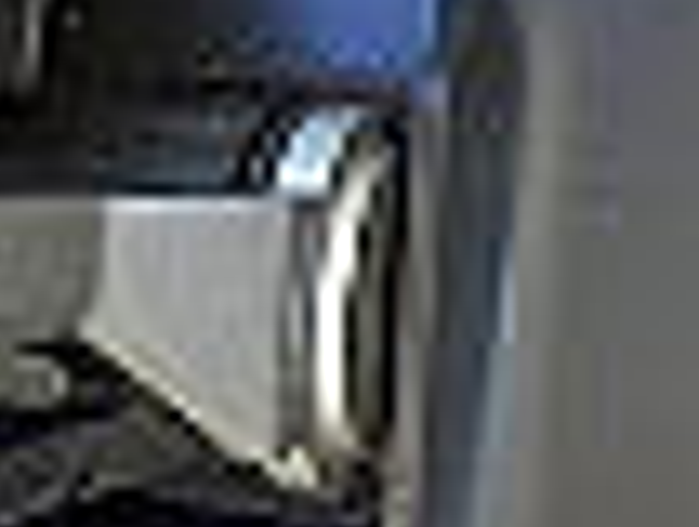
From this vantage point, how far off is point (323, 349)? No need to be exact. 0.33 metres
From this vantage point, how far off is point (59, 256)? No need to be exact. 0.24 metres
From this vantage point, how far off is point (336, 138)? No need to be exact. 0.33 metres
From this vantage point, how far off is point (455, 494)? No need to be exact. 0.38 metres
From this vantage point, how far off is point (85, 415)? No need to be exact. 0.28 metres
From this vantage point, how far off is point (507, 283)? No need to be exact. 0.38 metres
